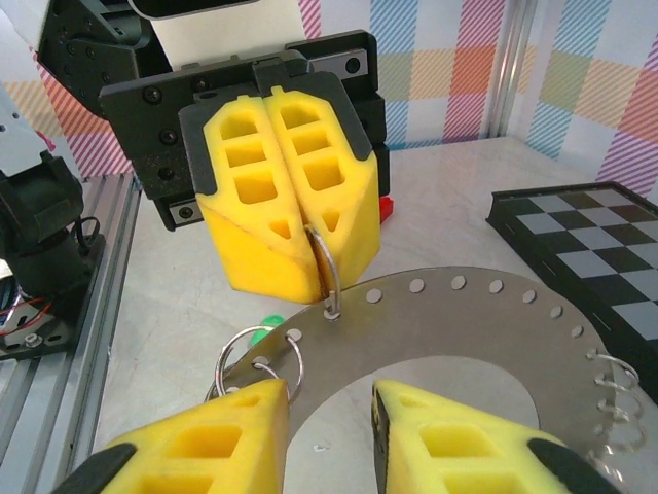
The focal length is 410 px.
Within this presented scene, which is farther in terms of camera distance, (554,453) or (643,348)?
(643,348)

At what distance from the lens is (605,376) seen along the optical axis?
12.6cm

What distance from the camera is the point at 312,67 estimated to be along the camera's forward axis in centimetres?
13.6

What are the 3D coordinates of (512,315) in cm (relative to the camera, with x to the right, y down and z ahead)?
(5.4, 1.9, 11.5)

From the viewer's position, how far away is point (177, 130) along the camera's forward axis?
14.4cm

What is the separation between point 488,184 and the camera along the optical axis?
2.103 ft

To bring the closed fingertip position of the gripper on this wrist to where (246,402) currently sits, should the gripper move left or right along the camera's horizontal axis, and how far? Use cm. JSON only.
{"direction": "left", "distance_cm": 1.7}

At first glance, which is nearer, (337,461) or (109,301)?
(337,461)

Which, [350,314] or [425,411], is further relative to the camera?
[350,314]

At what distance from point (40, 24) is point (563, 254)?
468 millimetres

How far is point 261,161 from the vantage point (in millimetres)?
117

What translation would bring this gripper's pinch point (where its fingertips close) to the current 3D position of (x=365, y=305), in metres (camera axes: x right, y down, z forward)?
(0.009, -0.020, 0.015)

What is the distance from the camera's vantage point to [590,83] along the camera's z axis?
641 millimetres

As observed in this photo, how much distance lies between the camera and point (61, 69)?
0.755 ft

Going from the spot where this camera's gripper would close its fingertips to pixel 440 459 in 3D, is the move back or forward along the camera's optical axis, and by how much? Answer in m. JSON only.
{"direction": "back", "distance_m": 0.033}

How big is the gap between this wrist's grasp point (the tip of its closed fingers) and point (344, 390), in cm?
25.7

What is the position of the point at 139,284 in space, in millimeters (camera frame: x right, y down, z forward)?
(-210, 41, 456)

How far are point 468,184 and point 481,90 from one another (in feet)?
0.967

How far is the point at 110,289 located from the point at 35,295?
0.227ft

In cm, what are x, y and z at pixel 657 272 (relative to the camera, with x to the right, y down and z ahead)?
(32.5, 2.3, 39.0)

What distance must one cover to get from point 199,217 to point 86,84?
0.124 meters

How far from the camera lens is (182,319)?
40.9 cm

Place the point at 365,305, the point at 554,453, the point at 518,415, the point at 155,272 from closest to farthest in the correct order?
1. the point at 554,453
2. the point at 365,305
3. the point at 518,415
4. the point at 155,272

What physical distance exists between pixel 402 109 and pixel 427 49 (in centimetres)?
11.3

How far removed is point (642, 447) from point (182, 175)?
0.357 m

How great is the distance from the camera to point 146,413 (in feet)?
1.059

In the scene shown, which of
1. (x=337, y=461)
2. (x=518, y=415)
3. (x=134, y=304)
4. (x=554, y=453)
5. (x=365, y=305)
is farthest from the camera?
(x=134, y=304)
